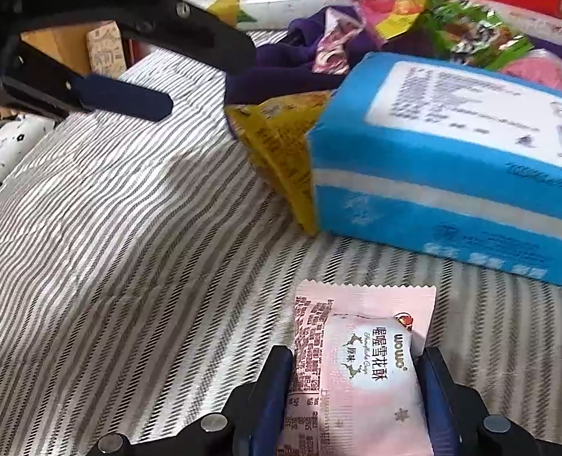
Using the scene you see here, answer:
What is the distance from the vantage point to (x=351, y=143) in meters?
0.123

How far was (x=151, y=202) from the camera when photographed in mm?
207

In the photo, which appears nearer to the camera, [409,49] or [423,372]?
[423,372]

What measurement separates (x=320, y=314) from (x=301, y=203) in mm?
56

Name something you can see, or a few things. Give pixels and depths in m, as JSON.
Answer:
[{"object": "grey-and-white striped quilted bedspread", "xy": [551, 363], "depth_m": 0.101}]

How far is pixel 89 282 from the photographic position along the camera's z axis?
173 millimetres

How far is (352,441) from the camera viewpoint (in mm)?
86

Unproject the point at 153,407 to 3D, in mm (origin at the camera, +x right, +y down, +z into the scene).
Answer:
(-54, 69, 123)

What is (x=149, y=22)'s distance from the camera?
9.7cm

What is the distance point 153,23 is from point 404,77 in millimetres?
106

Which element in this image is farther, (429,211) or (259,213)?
(259,213)

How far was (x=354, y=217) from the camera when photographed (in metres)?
0.147

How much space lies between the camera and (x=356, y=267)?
0.148 m

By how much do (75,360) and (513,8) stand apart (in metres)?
0.468

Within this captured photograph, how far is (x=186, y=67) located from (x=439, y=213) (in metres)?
0.344

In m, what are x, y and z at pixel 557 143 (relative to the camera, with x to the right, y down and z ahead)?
(0.100, -0.036, 0.101)

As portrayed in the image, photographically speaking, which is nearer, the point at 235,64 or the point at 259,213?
the point at 235,64

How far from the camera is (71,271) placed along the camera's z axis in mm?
181
